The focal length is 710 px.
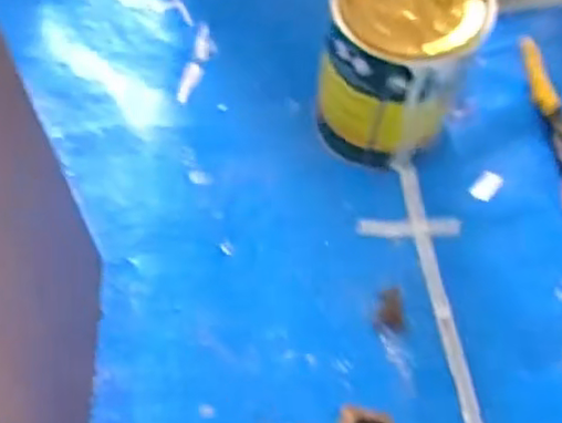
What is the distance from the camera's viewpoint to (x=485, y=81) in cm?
98.0

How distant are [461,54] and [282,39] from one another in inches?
12.48

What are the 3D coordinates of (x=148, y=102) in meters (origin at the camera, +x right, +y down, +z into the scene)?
(-0.175, -0.143, 0.939)

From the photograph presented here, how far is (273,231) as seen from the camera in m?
0.864

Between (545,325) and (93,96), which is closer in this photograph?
(545,325)

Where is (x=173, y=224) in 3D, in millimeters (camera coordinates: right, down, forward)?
(-131, 15, 853)

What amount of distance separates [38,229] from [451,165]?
1.776 feet

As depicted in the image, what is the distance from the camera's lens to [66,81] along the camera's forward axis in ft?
3.102

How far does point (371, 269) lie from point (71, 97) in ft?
1.466

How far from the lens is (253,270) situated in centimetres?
83.9

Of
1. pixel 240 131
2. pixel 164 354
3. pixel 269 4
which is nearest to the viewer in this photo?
pixel 164 354

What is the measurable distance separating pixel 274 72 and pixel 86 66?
0.254m

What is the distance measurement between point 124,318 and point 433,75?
1.379 feet

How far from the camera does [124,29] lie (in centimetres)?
99.4

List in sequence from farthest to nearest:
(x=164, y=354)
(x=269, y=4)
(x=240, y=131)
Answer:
(x=269, y=4) → (x=240, y=131) → (x=164, y=354)

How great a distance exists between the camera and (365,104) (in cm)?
83.5

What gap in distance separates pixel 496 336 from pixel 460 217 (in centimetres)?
15.2

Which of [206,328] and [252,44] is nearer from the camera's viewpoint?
[206,328]

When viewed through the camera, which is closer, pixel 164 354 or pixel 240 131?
pixel 164 354

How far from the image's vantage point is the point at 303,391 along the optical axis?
0.779 metres

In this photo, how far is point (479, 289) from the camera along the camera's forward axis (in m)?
0.842

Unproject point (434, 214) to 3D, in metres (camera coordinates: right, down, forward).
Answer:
(0.183, 0.005, 0.891)

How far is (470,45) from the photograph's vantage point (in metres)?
0.743
